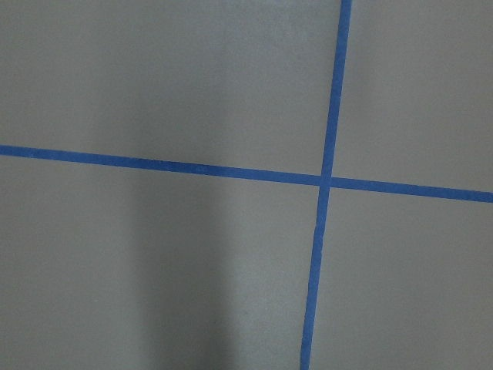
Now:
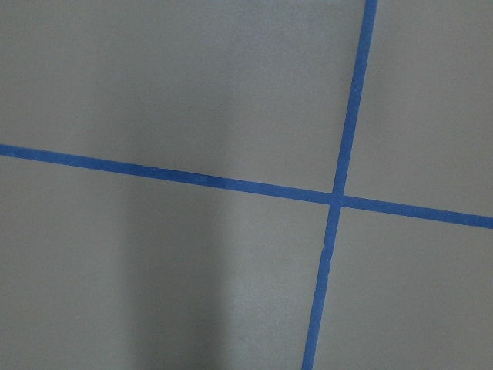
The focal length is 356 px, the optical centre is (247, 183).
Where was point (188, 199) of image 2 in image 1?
[191, 187]
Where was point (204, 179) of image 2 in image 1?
[205, 169]
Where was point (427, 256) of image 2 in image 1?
[411, 228]
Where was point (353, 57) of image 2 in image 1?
[333, 52]
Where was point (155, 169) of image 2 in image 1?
[160, 162]
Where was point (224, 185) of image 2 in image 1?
[223, 173]
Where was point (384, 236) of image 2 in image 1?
[370, 212]
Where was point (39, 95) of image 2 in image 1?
[52, 101]
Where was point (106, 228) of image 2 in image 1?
[118, 218]
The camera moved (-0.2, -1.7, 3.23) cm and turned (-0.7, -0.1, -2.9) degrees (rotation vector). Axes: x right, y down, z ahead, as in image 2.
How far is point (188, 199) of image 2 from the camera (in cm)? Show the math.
In image 1: (191, 187)
Lens distortion: small
Corrected for the turn = (191, 187) rotated by (0.7, 0.1, 2.9) degrees = (192, 180)
Disparity in y = 180 - 199 = -19 px
Pixels from centre = 180 - 183 = -3 px
Depth = (focal length * move down - pixels from centre * move ahead) / disparity = (356 * (-1.7) - (-3) * 3.23) / (-19) = (-605.2 - (-9.69)) / (-19) = -595.51 / (-19) = 31.3 cm
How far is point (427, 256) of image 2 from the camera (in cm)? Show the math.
In image 1: (411, 228)
Lens distortion: small
Corrected for the turn = (411, 228) rotated by (0.7, 0.1, 2.9) degrees = (409, 232)
Disparity in y = 232 - 256 = -24 px
Pixels from centre = 232 - 183 = 49 px
Depth = (focal length * move down - pixels from centre * move ahead) / disparity = (356 * (-1.7) - 49 * 3.23) / (-24) = (-605.2 - 158.27) / (-24) = -763.47 / (-24) = 31.8 cm
